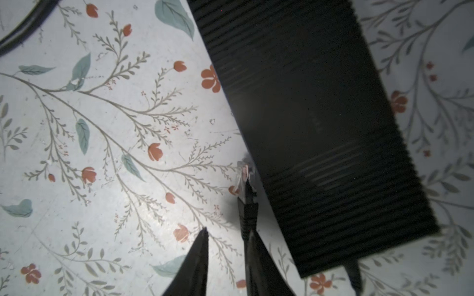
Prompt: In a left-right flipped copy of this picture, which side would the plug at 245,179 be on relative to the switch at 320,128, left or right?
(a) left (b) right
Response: b

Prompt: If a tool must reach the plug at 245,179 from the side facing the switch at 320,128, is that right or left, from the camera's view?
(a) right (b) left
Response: a

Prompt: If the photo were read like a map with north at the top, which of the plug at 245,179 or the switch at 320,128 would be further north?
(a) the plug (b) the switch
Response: b

